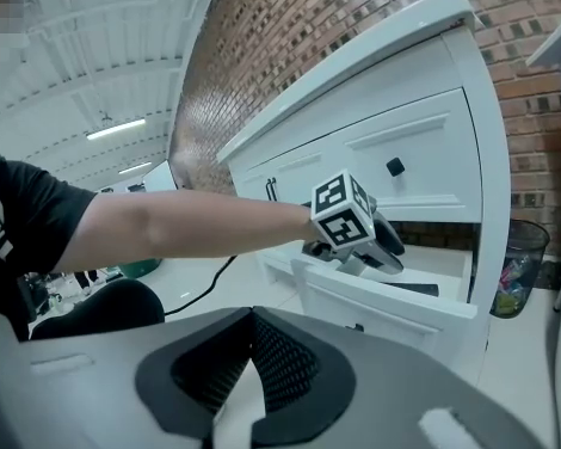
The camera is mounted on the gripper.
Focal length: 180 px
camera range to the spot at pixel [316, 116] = 0.41 m
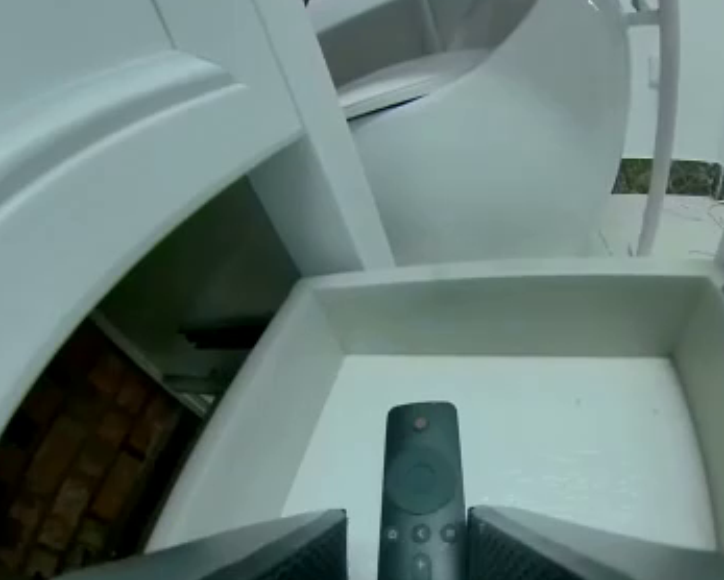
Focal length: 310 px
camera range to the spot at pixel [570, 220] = 0.47 m
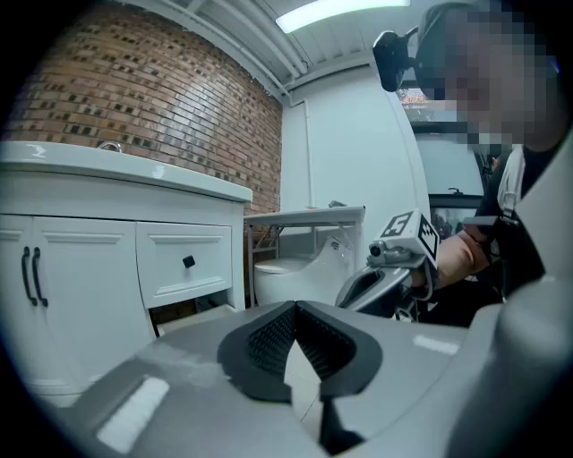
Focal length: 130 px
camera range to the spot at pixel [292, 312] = 0.10 m
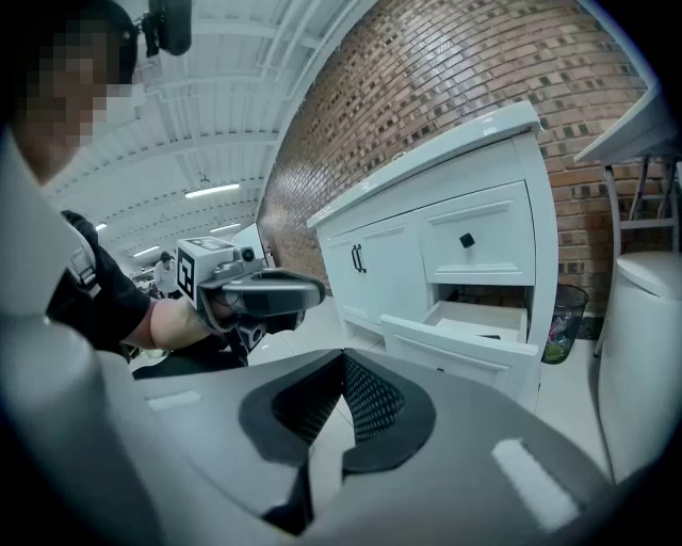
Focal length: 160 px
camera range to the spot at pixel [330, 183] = 1.43 m
